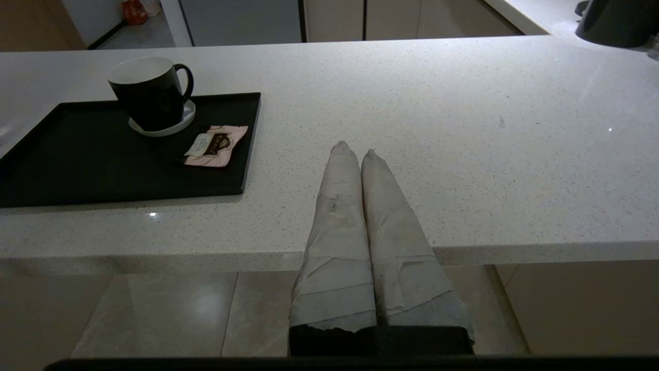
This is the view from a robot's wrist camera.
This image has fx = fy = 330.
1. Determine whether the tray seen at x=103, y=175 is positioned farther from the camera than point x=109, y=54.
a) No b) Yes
a
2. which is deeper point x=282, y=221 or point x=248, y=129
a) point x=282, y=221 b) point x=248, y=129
b
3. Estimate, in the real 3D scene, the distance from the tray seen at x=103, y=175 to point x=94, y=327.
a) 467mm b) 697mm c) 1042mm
c
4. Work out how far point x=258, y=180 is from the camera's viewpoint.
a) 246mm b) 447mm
b
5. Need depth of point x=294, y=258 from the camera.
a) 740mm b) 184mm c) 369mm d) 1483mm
c
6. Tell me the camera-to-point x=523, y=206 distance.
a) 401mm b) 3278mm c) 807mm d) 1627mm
a
